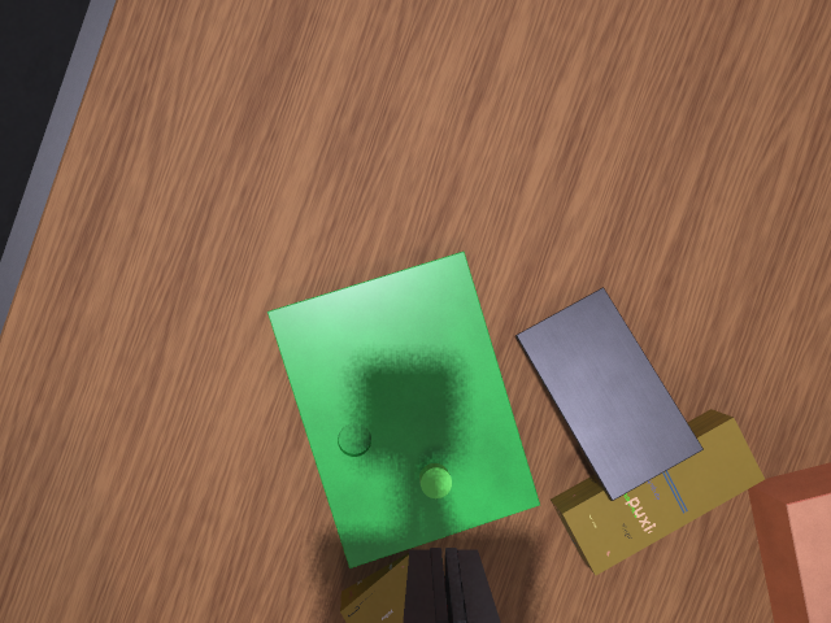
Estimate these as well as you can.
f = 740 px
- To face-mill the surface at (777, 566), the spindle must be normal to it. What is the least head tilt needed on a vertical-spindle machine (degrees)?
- around 90°
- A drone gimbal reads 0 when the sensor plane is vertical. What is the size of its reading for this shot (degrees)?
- around 85°
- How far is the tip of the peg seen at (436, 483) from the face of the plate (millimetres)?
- around 10 millimeters
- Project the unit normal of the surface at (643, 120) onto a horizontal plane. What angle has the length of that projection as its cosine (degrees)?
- around 90°
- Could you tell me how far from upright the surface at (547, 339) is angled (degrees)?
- around 74°
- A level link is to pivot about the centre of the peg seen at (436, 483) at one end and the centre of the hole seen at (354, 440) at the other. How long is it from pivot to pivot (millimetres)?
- around 47 millimeters
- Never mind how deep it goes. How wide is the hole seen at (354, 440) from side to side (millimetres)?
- around 18 millimeters
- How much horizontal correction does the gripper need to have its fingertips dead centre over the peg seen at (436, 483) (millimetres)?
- around 53 millimeters
